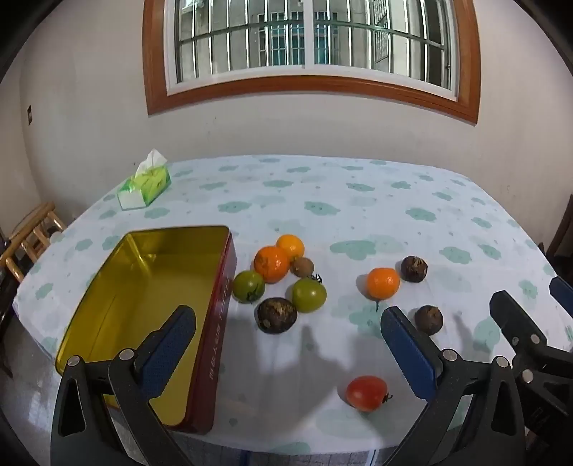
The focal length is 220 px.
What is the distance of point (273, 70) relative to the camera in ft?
2.35

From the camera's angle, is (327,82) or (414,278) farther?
(327,82)

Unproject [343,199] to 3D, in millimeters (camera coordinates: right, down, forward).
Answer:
(109, -85, 422)

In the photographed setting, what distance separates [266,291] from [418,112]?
0.90 metres

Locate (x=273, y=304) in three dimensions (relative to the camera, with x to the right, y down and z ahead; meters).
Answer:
(-0.014, 0.058, 0.205)

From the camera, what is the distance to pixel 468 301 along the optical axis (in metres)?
0.21

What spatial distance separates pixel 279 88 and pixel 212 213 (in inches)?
24.32

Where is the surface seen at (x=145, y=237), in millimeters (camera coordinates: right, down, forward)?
(-208, -9, 273)

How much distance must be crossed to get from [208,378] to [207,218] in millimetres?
293

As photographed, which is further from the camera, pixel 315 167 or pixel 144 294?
pixel 315 167

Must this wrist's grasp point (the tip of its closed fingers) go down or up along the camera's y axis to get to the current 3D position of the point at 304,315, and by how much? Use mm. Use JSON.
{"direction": "down", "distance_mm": 41}

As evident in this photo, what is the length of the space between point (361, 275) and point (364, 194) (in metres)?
0.24

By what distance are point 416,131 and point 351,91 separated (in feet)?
1.03

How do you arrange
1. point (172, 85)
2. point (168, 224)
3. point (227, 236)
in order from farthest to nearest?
point (172, 85)
point (168, 224)
point (227, 236)

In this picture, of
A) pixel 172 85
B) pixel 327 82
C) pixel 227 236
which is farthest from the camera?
pixel 172 85

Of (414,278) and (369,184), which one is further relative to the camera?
(369,184)

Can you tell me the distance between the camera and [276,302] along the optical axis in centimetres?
20.7

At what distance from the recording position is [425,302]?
0.22 metres

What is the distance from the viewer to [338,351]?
0.19 m

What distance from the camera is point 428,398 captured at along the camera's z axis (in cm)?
5.0

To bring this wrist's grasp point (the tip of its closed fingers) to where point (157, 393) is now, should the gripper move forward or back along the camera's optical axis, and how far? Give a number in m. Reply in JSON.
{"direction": "back", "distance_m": 0.073}

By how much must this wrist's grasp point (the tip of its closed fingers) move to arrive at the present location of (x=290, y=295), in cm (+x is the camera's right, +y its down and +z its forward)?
(0.3, 2.4, 11.4)

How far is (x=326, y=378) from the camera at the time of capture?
0.548 feet

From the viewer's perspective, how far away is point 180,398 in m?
0.14

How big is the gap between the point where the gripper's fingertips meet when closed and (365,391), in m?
0.10

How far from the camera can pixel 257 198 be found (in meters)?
0.43

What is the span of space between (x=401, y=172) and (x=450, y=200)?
176 mm
